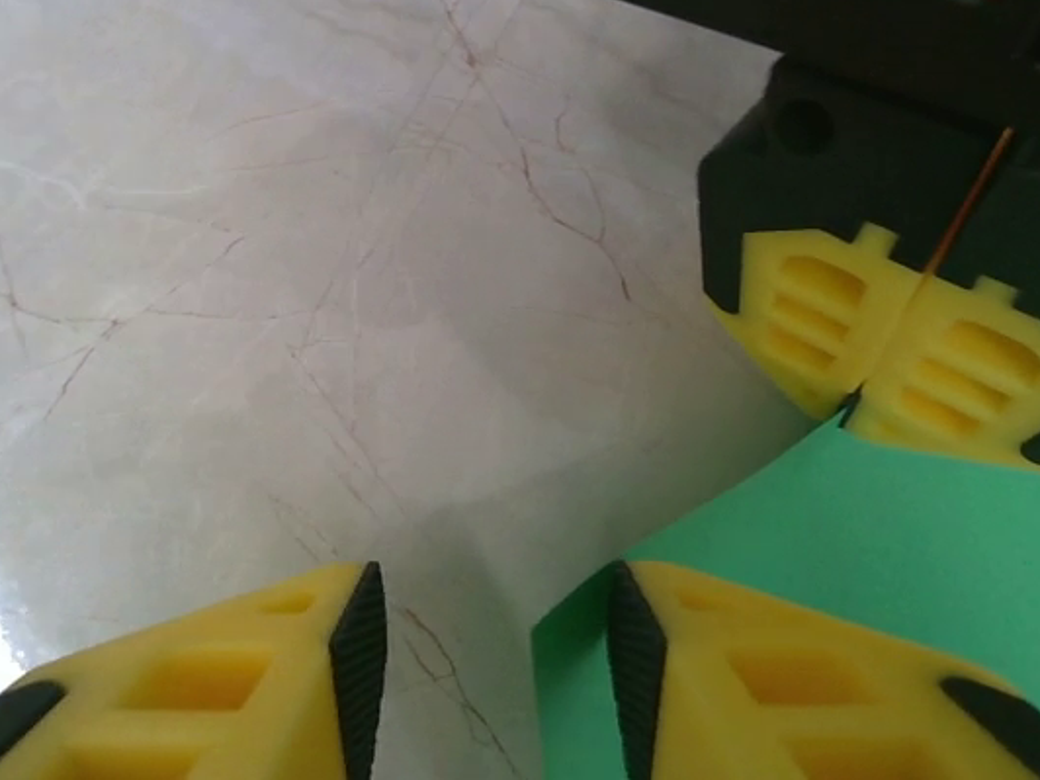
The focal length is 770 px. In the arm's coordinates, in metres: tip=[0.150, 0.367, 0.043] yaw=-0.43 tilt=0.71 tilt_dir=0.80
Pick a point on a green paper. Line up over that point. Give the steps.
Green paper: pixel (978, 563)
Spot straight below the gripper: (441, 569)
Offset right in the image ≈ 0.099 m
Offset up in the image ≈ -0.003 m
Image right, in the arm's axes = (cos(yaw), sin(yaw)) = (cos(-0.43), sin(-0.43)) = (0.909, -0.417)
Image up, in the arm's axes = (-sin(yaw), cos(yaw)) = (0.417, 0.909)
Move = offset right * image right + offset up * image up = 0.099 * (0.909, -0.417) + (-0.003) * (0.417, 0.909) = (0.089, -0.044) m
Target = tip + move = (0.150, 0.367) + (0.089, -0.044) = (0.239, 0.323) m
Length of the move = sqrt(0.089^2 + (-0.044)^2) = 0.099 m
Lined up before moving (within 0.02 m)? 0.099 >= 0.02, so no
